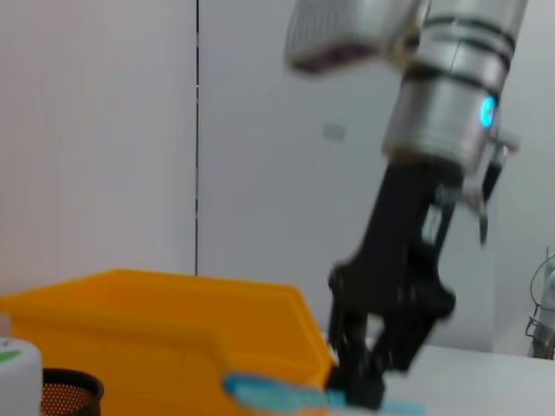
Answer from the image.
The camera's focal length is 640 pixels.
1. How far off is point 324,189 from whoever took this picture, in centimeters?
83.4
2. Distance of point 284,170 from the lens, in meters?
0.851
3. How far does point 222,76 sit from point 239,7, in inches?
3.7
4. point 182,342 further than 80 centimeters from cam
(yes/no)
No.
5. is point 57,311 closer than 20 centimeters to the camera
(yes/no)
No.
